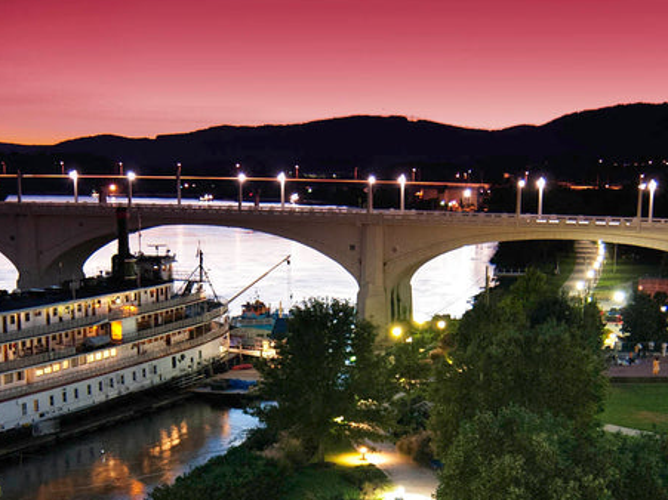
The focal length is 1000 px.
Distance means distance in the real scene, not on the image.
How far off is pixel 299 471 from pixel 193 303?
2984cm

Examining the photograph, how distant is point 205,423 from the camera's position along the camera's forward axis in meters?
60.6

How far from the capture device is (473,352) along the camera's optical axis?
3914 centimetres

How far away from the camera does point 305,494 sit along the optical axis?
3675cm

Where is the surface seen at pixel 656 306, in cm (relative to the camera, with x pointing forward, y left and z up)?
(6671, -2136, -401)

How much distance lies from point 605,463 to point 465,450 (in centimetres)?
361

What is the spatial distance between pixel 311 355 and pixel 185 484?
10.3 m

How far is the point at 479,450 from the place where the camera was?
88.1ft

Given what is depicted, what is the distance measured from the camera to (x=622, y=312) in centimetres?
7315

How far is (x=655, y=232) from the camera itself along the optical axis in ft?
257

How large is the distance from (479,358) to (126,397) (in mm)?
31295

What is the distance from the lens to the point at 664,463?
90.5 feet

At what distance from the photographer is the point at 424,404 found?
52.3m

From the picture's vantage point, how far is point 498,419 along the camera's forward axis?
95.3 ft

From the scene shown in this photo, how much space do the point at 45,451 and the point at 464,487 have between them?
33594 millimetres

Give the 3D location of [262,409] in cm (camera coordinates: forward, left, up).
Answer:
(4713, 340, -771)

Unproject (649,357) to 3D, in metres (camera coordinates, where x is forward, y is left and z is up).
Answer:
(62.24, -19.58, -6.87)

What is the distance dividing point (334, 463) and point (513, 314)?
1806cm

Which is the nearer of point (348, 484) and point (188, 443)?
point (348, 484)
